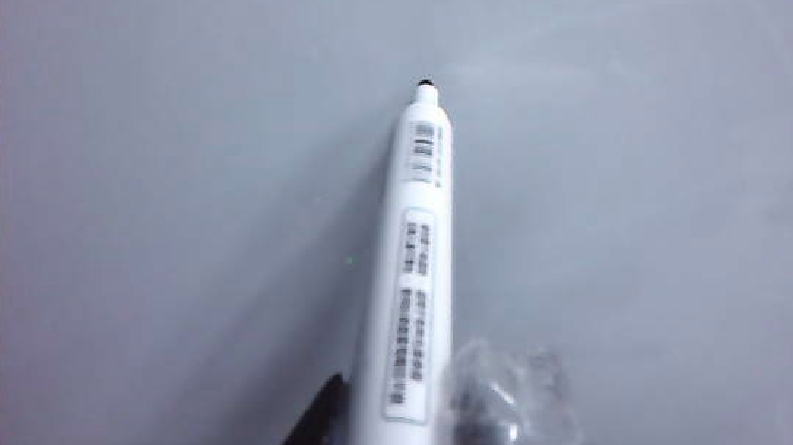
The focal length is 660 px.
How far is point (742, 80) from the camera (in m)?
0.161
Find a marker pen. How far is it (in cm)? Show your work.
Pixel: (405, 277)
Opposite edges: (374, 281), (452, 290)
Apparent size = √((452 − 374)² + (290 − 281)²) = 79 px
Actual size ≈ 1.3 cm
Depth = focal length × actual size ÷ apparent size = 660 × 1.3 ÷ 79 = 10.9 cm
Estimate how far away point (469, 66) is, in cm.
17.4
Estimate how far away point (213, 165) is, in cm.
19.7
